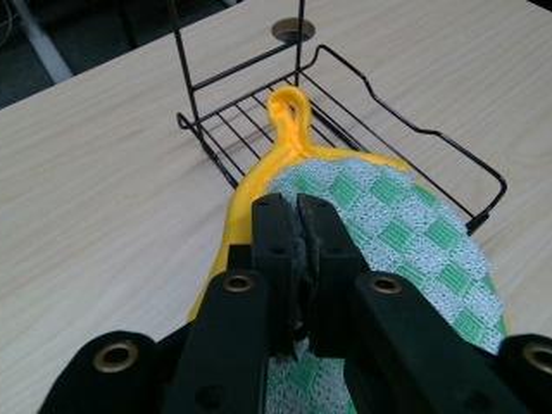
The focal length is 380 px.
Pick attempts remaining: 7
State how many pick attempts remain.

7 pick attempts

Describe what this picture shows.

A black gripper is positioned over a round green-and-white checked pad with a yellow edge and hanging loop, next to a black wire rack on a light wood-grain table.

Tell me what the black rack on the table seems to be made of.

The black rack seems to be made of metal wire.

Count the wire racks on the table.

There is one wire rack on the table.

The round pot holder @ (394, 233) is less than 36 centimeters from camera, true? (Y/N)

Y

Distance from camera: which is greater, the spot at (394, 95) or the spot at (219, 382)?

The spot at (394, 95)

